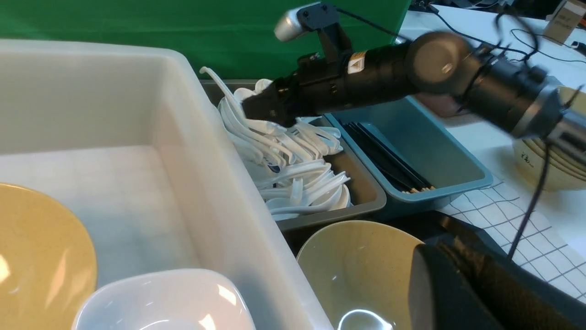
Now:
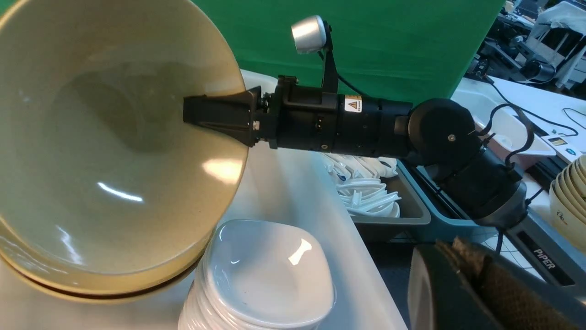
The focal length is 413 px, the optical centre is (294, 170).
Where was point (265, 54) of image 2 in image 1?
[154, 22]
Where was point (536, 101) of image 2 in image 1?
[483, 26]
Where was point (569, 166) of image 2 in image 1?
hidden
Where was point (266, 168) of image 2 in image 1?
[180, 170]
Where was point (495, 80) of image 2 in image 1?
[440, 9]
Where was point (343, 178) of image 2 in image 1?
[276, 168]
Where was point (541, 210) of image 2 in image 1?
[505, 152]
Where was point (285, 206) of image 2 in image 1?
[205, 220]
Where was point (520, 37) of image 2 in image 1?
out of view
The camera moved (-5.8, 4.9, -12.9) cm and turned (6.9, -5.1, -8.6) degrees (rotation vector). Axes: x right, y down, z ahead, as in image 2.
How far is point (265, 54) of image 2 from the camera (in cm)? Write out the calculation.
Match in image 1: (154, 22)
Lens distortion: small
With the camera's turn undone = (154, 22) rotated by (-6.9, 5.1, 8.6) degrees = (217, 63)
Disparity in x = 217 − 265 = -48 px
Pixels from centre = 217 − 294 = -77 px
Depth = (focal length × move right − pixels from centre × move ahead) / disparity = (413 × (-5.8) − (-77) × (-12.9)) / (-48) = (-2395.4 − 993.3) / (-48) = -3388.7 / (-48) = 70.6 cm
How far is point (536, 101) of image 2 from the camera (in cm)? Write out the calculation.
Match in image 1: (483, 26)
Lens distortion: small
With the camera's turn undone = (483, 26) rotated by (-6.9, 5.1, 8.6) degrees = (539, 107)
Disparity in y = 107 − 101 = 6 px, too small to triangulate
Depth ≈ 184.7 cm
